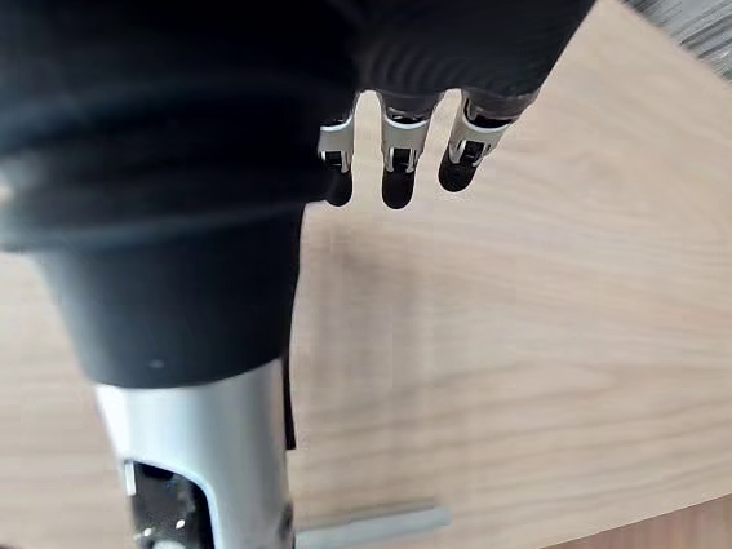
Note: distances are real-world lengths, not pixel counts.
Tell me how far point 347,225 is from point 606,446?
0.276 m

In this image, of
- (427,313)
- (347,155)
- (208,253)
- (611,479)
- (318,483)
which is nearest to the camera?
(208,253)

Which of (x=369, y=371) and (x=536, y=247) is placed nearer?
(x=369, y=371)

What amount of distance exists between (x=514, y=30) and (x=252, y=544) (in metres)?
0.101

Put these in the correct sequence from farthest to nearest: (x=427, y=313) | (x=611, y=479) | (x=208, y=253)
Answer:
(x=611, y=479) → (x=427, y=313) → (x=208, y=253)

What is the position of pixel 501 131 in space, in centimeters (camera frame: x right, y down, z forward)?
(4.9, -5.2, 15.0)

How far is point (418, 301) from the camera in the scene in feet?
0.856

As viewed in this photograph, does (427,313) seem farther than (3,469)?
Yes

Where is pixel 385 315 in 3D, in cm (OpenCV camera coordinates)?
(1.2, 2.6, 24.7)

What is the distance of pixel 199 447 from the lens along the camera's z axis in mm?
62

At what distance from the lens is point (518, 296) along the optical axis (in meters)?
0.304

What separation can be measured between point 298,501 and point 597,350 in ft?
0.884

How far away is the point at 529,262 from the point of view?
31.5 centimetres

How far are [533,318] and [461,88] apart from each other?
0.258m

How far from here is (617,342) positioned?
0.346 m

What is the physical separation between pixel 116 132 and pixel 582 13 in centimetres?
7.8

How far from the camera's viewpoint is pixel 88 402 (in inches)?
6.53

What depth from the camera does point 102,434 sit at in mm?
167

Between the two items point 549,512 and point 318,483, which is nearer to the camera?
point 318,483

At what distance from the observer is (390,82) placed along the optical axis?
0.255 feet

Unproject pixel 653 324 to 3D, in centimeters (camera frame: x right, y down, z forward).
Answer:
(26.3, 4.7, 37.2)

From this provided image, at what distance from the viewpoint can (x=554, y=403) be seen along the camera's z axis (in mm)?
302

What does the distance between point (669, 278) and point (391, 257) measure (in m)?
0.310
